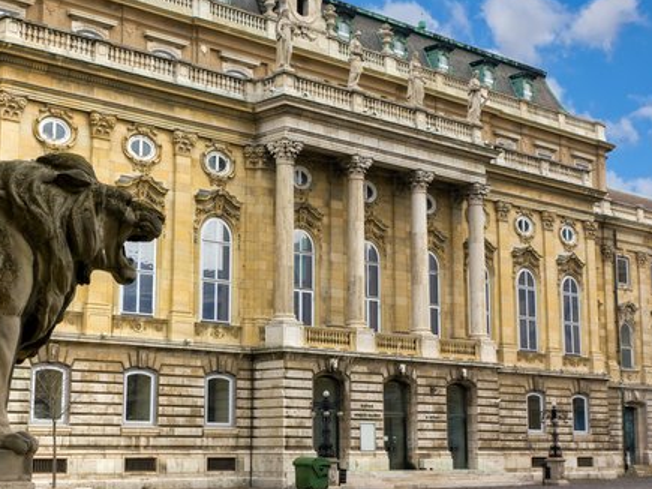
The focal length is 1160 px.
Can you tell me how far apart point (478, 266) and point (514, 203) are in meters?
5.69

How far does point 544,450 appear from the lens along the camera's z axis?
5090 cm

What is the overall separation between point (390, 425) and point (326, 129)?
1119 cm

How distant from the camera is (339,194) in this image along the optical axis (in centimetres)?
4389

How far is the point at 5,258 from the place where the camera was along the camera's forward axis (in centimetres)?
716

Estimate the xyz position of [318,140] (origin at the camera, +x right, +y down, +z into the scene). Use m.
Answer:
(-0.27, -3.72, 41.46)

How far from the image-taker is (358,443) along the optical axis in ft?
135

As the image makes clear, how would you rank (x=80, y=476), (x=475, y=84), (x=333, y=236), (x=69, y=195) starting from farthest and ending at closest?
(x=475, y=84)
(x=333, y=236)
(x=80, y=476)
(x=69, y=195)

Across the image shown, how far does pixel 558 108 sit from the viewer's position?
205ft

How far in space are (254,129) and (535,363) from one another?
1796 centimetres

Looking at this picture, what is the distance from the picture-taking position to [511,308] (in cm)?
5067

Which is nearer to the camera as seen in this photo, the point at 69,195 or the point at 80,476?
the point at 69,195

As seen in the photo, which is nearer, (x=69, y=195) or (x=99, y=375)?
(x=69, y=195)

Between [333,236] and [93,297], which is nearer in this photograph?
[93,297]

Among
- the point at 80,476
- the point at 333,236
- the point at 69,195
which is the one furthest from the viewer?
the point at 333,236

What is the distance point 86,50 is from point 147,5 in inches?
241

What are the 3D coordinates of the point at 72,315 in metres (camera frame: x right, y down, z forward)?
(-7.80, 2.20, 35.66)

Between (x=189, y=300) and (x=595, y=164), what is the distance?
30672mm

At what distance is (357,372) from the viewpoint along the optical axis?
41.3m

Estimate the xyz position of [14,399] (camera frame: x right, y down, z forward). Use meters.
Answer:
(-9.13, 4.54, 33.89)

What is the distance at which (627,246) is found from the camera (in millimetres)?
63322

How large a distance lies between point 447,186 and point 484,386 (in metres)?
8.21

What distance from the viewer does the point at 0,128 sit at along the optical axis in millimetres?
34797
